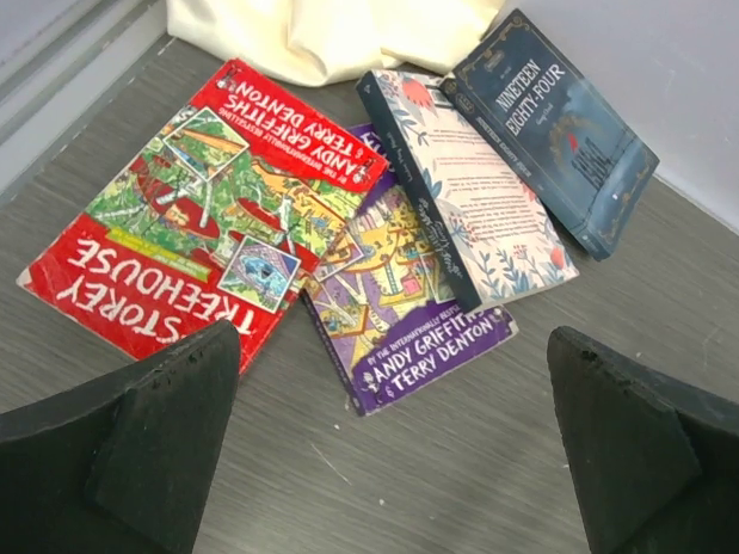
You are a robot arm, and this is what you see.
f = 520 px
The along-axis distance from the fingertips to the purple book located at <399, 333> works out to 11.1 cm.
